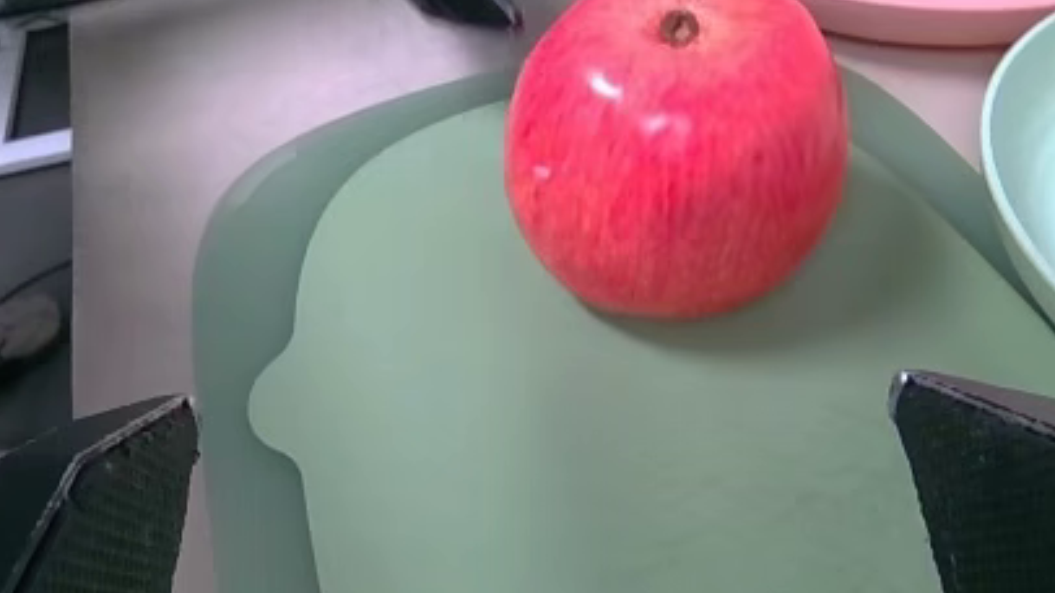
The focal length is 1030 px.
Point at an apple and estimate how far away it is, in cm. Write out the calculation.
Pixel: (679, 123)
Edges: (508, 152), (848, 132)
Size in pixels = sqrt((848 - 508)**2 + (152 - 132)**2) = 341 px
True size ~ 7.3 cm
Depth = focal length * true size / size in pixels = 1030 * 7.3 / 341 = 22.0 cm
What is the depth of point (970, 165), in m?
0.270
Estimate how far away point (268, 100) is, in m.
0.333
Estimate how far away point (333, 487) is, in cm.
22.8
